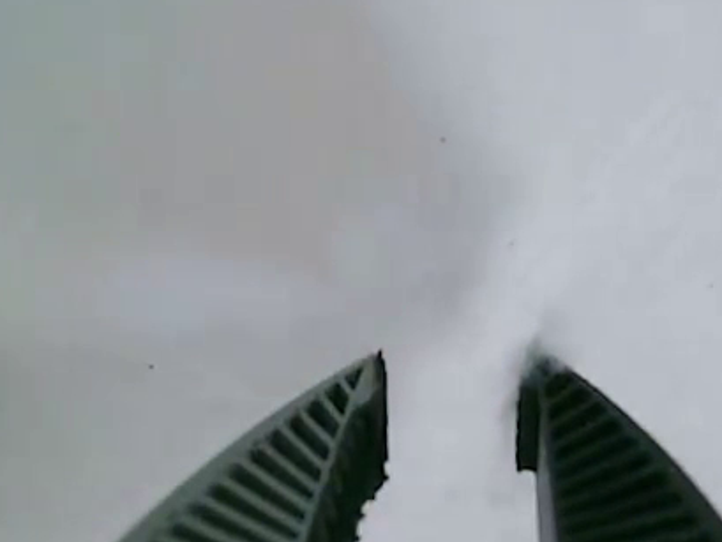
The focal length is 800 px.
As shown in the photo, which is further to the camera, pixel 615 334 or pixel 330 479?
pixel 615 334

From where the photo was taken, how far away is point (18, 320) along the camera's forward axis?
0.145 m

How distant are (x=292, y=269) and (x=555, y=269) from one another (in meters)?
0.048

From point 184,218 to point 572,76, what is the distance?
7.5 centimetres

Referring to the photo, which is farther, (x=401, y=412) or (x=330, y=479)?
(x=401, y=412)

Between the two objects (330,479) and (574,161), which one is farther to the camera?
(574,161)

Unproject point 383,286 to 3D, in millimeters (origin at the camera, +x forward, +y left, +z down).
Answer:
(146, -4, 3)

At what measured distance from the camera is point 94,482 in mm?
147

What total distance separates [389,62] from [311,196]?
0.028m

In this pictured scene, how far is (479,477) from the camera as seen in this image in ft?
0.489

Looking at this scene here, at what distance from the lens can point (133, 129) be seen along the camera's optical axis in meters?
0.143

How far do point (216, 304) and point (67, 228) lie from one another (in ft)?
0.093

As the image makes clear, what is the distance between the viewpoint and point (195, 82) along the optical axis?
0.142 metres

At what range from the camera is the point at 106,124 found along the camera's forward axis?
14.2 centimetres

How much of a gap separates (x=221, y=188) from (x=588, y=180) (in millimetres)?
67

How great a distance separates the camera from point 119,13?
141mm

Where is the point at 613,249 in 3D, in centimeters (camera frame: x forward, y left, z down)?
(14.6, -4.7, -0.4)

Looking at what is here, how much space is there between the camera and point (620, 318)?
14.7 cm

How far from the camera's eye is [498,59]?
14.3cm

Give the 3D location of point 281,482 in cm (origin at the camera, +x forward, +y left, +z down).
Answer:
(10.0, 1.0, 2.6)

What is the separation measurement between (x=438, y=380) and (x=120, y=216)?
0.064 m
